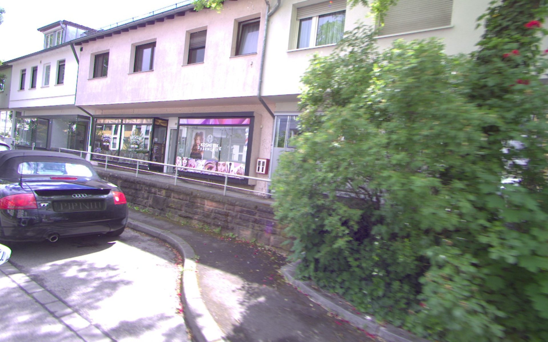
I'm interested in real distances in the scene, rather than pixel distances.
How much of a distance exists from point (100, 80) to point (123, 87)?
6.72ft

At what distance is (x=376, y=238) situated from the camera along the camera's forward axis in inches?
168

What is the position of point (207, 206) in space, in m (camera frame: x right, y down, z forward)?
(-1.36, 0.53, 5.61)

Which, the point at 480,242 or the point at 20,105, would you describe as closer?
the point at 480,242

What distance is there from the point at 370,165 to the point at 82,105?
652 inches

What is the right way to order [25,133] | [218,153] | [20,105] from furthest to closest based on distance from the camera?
1. [25,133]
2. [20,105]
3. [218,153]

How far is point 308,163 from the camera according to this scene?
208cm

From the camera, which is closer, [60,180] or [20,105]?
[60,180]

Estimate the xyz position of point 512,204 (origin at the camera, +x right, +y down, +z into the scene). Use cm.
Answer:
(171, 18, 202)

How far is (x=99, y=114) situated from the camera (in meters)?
15.4

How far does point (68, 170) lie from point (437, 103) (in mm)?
5563

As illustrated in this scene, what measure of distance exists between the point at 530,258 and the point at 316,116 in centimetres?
232

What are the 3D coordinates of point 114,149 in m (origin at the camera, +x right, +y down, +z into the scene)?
(-8.17, -1.44, 14.28)

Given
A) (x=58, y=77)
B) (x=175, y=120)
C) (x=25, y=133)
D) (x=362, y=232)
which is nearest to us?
(x=362, y=232)

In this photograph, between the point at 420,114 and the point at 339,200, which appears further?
the point at 339,200

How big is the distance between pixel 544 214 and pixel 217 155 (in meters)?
10.1

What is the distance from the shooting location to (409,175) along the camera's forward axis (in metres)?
2.30

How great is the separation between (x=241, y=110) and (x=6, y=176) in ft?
23.5

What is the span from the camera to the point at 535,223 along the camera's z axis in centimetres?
197

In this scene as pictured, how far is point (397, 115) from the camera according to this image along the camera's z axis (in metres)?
2.26

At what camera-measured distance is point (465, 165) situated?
2332 mm

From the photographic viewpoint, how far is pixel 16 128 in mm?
21612

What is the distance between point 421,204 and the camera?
2.02 m
